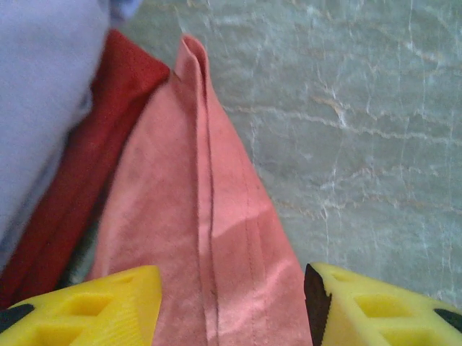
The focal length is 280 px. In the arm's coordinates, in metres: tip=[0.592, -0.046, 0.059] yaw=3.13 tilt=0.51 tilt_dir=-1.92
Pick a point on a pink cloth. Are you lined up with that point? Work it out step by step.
Pink cloth: at (190, 212)
Where the gripper would land: (217, 251)
Offset right in the picture ≈ -0.011 m
Offset up in the picture ≈ 0.018 m
Picture right, in the arm's axes = (cos(yaw), sin(yaw)) = (cos(3.13), sin(3.13)) = (-1.000, 0.012)
Picture up, in the arm's axes = (-sin(yaw), cos(yaw)) = (-0.012, -1.000)
Move = offset right · picture right + offset up · picture up = -0.011 · (-1.000, 0.012) + 0.018 · (-0.012, -1.000) = (0.011, -0.018) m
New position = tip + move = (0.592, -0.046) + (0.011, -0.018) = (0.603, -0.064) m
Distance to move = √(0.011² + (-0.018)²) = 0.021 m
Lined up (within 0.02 m)? 0.021 ≥ 0.02, so no
